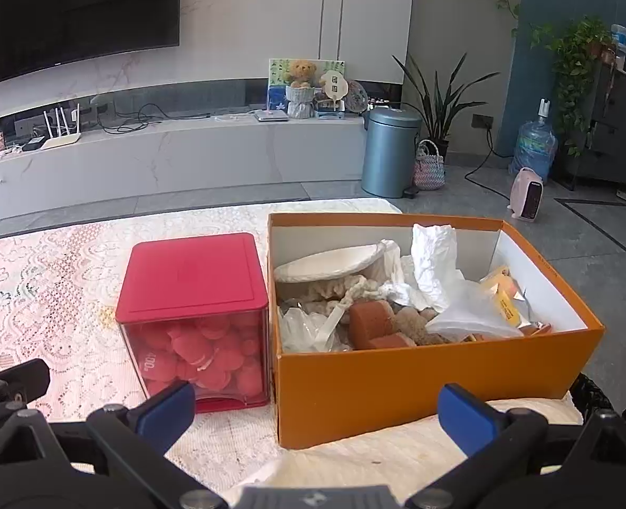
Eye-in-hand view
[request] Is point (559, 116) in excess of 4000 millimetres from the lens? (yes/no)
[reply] no
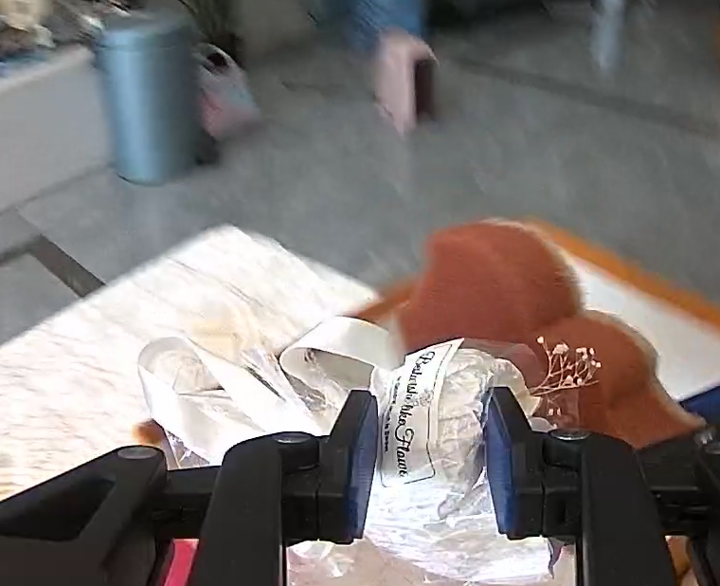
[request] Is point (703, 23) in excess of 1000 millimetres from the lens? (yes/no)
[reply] yes
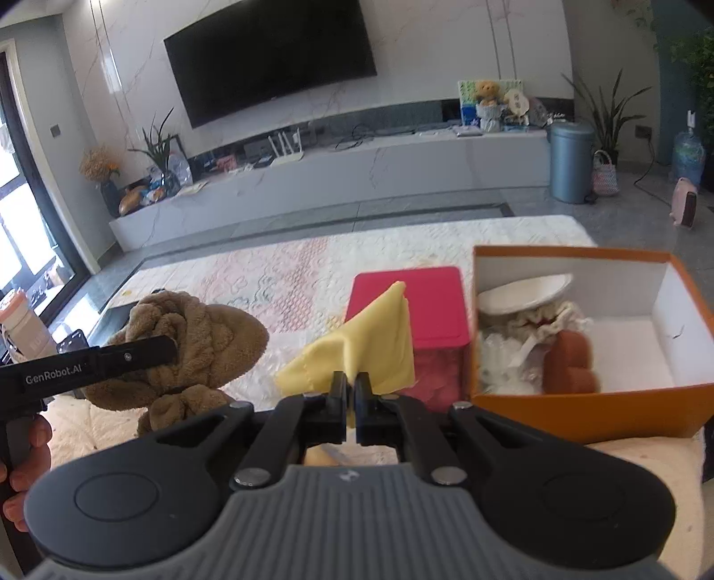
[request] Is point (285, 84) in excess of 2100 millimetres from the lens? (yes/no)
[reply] no
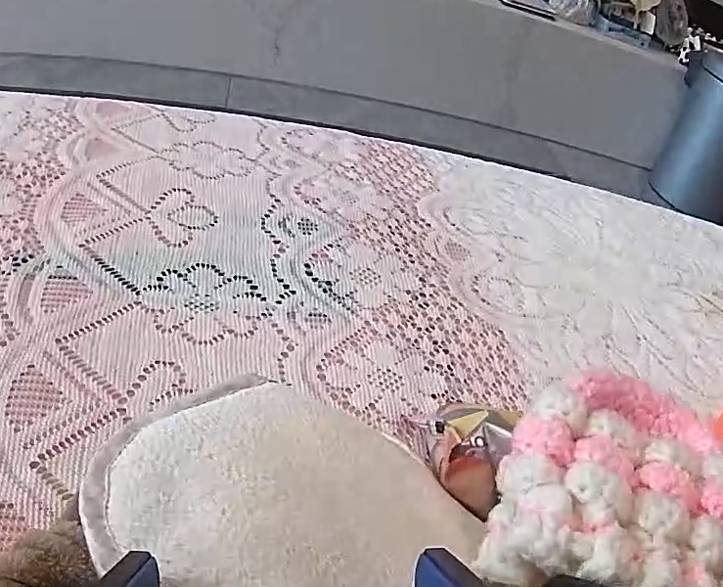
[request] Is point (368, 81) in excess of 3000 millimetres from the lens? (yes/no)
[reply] no
